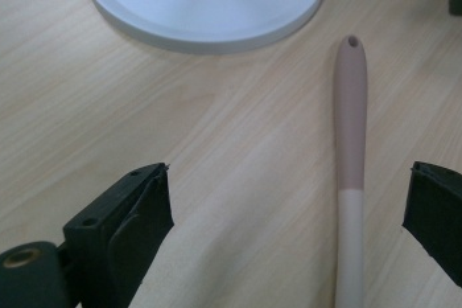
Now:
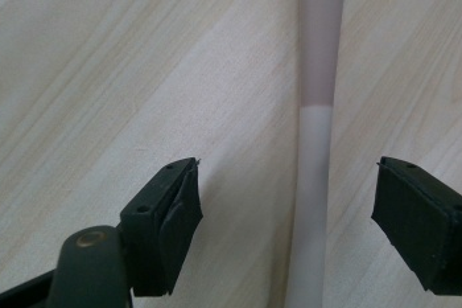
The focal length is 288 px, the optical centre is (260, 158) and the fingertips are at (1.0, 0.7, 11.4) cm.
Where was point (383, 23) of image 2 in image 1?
[396, 132]
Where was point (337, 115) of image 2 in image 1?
[367, 197]
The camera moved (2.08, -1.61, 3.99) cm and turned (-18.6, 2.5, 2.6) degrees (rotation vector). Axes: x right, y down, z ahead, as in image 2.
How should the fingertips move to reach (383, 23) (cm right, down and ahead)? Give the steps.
Match in image 1: (396, 132)
Lens distortion: small
With the camera's turn undone = (396, 132) rotated by (18.6, -2.5, -2.6) degrees = (389, 26)
Shift in x = 389 - 383 = 6 px, too small to triangulate
Depth by eye ≈ 15.1 cm
Right of the camera = (x - centre x) · depth / focal length = (383 - 260) · 15.1 / 288 = 6.4 cm
Down from the camera = (y - centre y) · depth / focal length = (23 - 158) · 15.1 / 288 = -7.1 cm
Offset = (right, down, depth) - fingertips = (6.4, -7.1, 15.1) - (1.0, 0.7, 11.4) = (5.4, -7.8, 3.7) cm
Is that point where the fingertips would close? no
